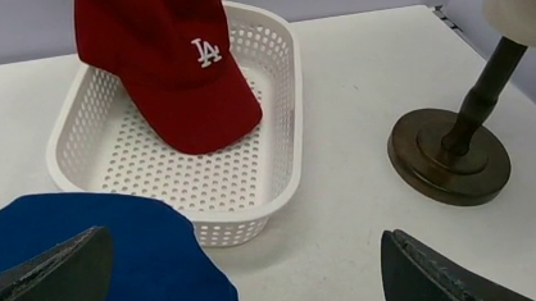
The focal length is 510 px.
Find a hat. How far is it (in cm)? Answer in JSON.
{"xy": [149, 13], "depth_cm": 51.9}
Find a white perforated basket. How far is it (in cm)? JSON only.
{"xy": [104, 149], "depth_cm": 57.8}
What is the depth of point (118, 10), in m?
0.525
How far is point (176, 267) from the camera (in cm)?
24.5
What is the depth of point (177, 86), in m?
0.565
